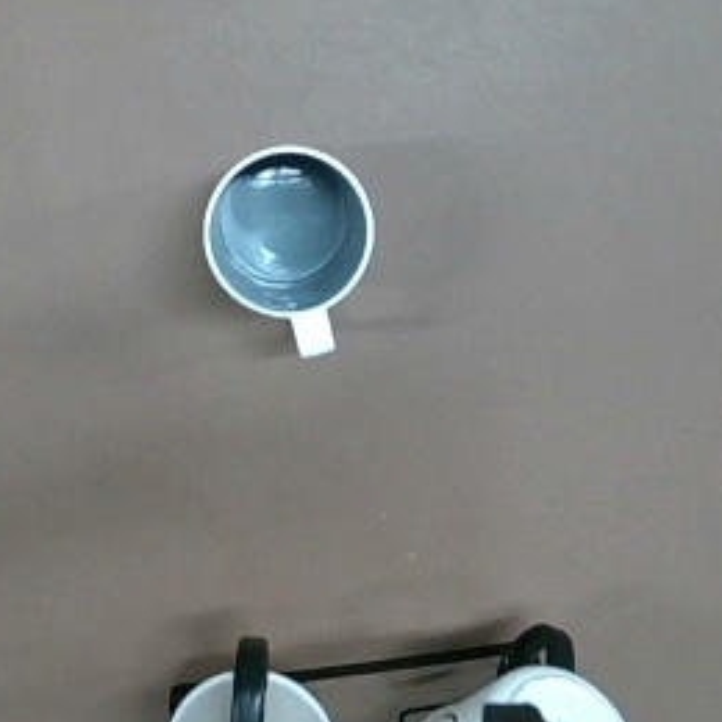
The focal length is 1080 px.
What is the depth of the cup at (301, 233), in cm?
58.4
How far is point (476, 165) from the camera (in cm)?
60.0
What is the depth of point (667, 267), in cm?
60.6
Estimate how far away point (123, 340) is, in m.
0.626
